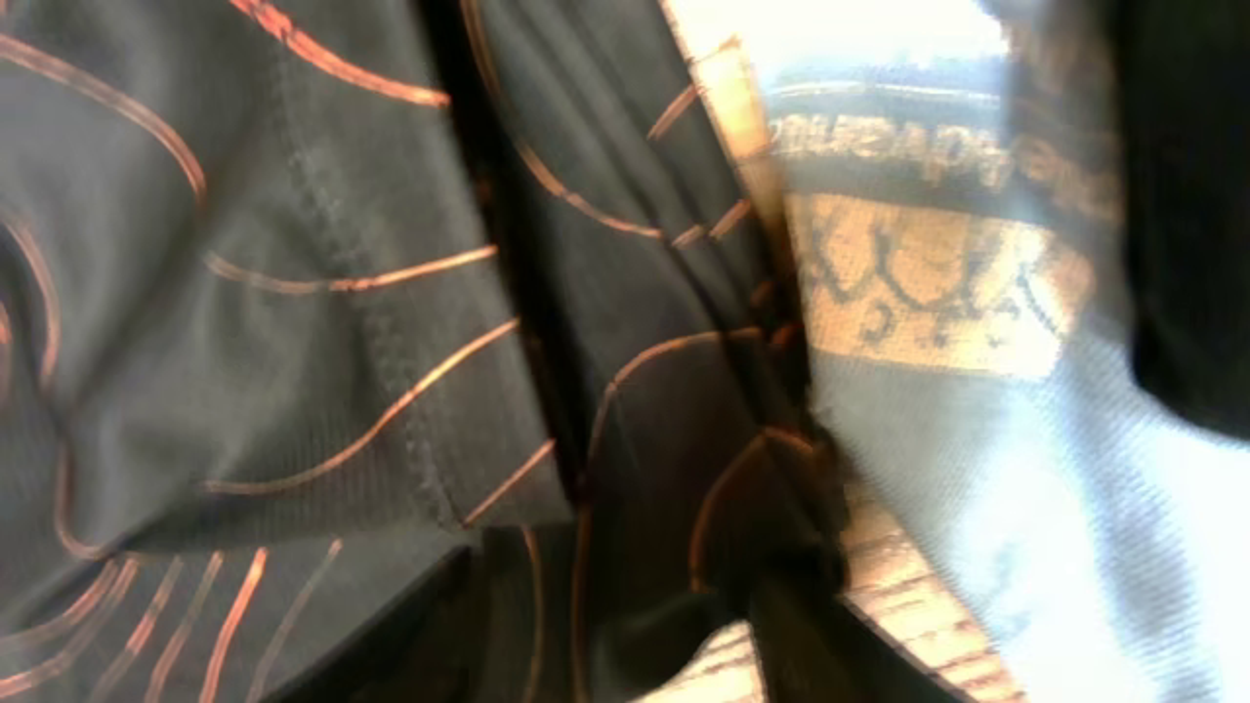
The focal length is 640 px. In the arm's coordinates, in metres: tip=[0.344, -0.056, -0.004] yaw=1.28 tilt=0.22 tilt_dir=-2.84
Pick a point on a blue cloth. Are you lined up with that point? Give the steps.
Blue cloth: pixel (938, 254)
Going straight down, the gripper lands at: (618, 581)
Gap right in the image: about 0.037 m
Gap up in the image: about 0.050 m
Image right, in the arm's axes = (cos(yaw), sin(yaw)) = (cos(1.28), sin(1.28)) = (0.287, 0.958)
Image up, in the arm's axes = (-sin(yaw), cos(yaw)) = (-0.958, 0.287)
Move = gap right * image right + gap up * image up = 0.037 * (0.287, 0.958) + 0.050 * (-0.958, 0.287) = (-0.037, 0.050) m
Target = tip + move = (0.344, -0.056) + (-0.037, 0.050) = (0.307, -0.006) m
Distance to move = sqrt((-0.037)^2 + 0.050^2) = 0.062 m
Lined up (within 0.02 m)? 0.062 >= 0.02, so no
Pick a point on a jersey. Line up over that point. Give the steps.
Jersey: pixel (237, 293)
Going straight down, the gripper lands at: (618, 581)
Gap right in the image: about -0.045 m
Gap up in the image: about 0.044 m
Image right, in the arm's axes = (cos(yaw), sin(yaw)) = (cos(1.28), sin(1.28)) = (0.287, 0.958)
Image up, in the arm's axes = (-sin(yaw), cos(yaw)) = (-0.958, 0.287)
Move = gap right * image right + gap up * image up = -0.045 * (0.287, 0.958) + 0.044 * (-0.958, 0.287) = (-0.055, -0.030) m
Target = tip + move = (0.344, -0.056) + (-0.055, -0.030) = (0.289, -0.086) m
Distance to move = sqrt((-0.055)^2 + (-0.030)^2) = 0.063 m
Already lined up (within 0.02 m)? 0.063 >= 0.02, so no
